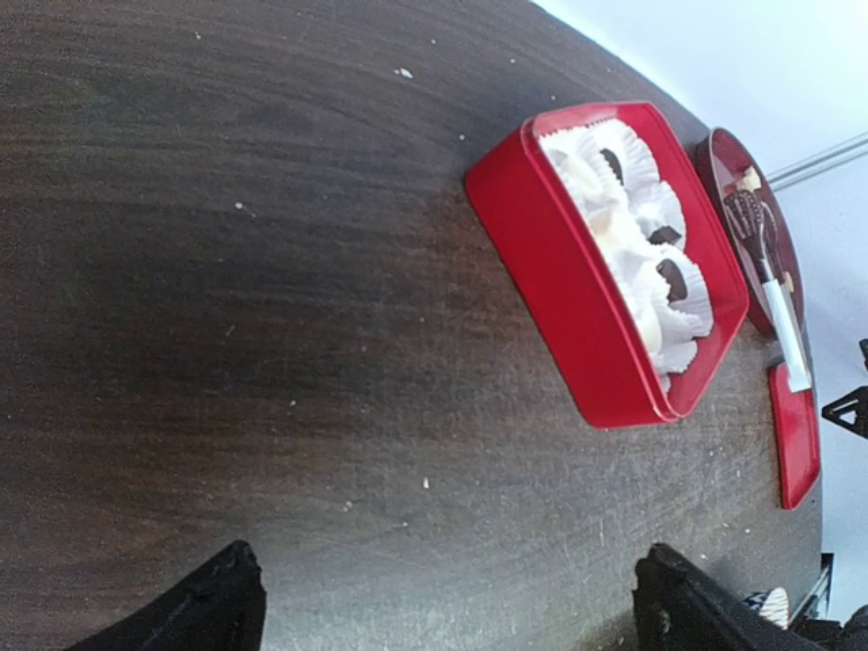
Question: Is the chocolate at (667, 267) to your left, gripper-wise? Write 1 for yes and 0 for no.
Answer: 0

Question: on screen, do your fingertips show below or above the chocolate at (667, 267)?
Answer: In the camera image, the fingertips are below the chocolate at (667, 267).

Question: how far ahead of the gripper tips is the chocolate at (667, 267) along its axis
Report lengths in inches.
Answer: I'd say 9.7 in.

